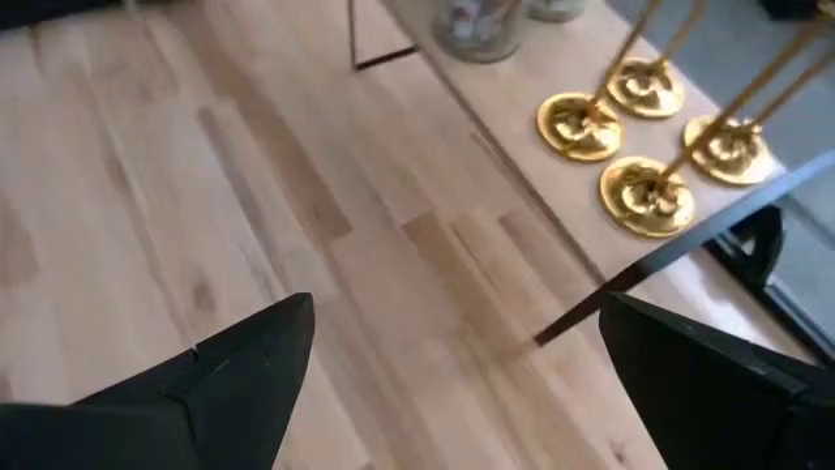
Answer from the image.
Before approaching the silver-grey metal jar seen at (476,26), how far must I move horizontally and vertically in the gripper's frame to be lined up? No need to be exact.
It's 3 cm to the right and 9 cm up in the gripper's frame.
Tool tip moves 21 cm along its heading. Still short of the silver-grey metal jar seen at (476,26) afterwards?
yes
